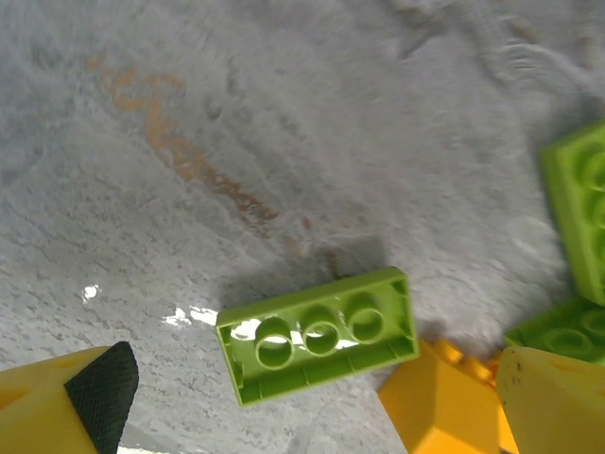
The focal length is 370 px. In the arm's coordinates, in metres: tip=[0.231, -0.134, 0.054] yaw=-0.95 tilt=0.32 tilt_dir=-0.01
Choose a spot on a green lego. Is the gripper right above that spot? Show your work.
Green lego: at (286, 344)
Where the gripper would land: (293, 314)
Error right in the image ≈ -0.002 m
Error up in the image ≈ -0.012 m
Image right, in the arm's axes = (cos(yaw), sin(yaw)) = (cos(-0.95), sin(-0.95)) = (0.582, -0.813)
Image up, in the arm's axes = (-sin(yaw), cos(yaw)) = (0.813, 0.582)
Move = error right * image right + error up * image up = -0.002 * (0.582, -0.813) + (-0.012) * (0.813, 0.582) = (-0.011, -0.005) m
Goal = tip + move = (0.231, -0.134) + (-0.011, -0.005) = (0.220, -0.139) m
Distance to move = sqrt((-0.011)^2 + (-0.005)^2) = 0.012 m
Lined up (within 0.02 m)? 0.012 < 0.02, so yes
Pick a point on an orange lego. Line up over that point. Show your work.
Orange lego: at (440, 399)
Where the gripper would land: (293, 314)
Error right in the image ≈ 0.046 m
Error up in the image ≈ -0.027 m
Image right, in the arm's axes = (cos(yaw), sin(yaw)) = (cos(-0.95), sin(-0.95)) = (0.582, -0.813)
Image up, in the arm's axes = (-sin(yaw), cos(yaw)) = (0.813, 0.582)
Move = error right * image right + error up * image up = 0.046 * (0.582, -0.813) + (-0.027) * (0.813, 0.582) = (0.005, -0.053) m
Goal = tip + move = (0.231, -0.134) + (0.005, -0.053) = (0.236, -0.187) m
Distance to move = sqrt(0.005^2 + (-0.053)^2) = 0.053 m
Lined up to begin with (within 0.02 m)? 0.053 >= 0.02, so no
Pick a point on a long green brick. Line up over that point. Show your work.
Long green brick: at (574, 161)
Where the gripper would land: (293, 314)
Error right in the image ≈ 0.097 m
Error up in the image ≈ 0.050 m
Image right, in the arm's axes = (cos(yaw), sin(yaw)) = (cos(-0.95), sin(-0.95)) = (0.582, -0.813)
Image up, in the arm's axes = (-sin(yaw), cos(yaw)) = (0.813, 0.582)
Move = error right * image right + error up * image up = 0.097 * (0.582, -0.813) + 0.050 * (0.813, 0.582) = (0.097, -0.050) m
Goal = tip + move = (0.231, -0.134) + (0.097, -0.050) = (0.328, -0.184) m
Distance to move = sqrt(0.097^2 + (-0.050)^2) = 0.109 m
Lined up to begin with (within 0.02 m)? 0.109 >= 0.02, so no
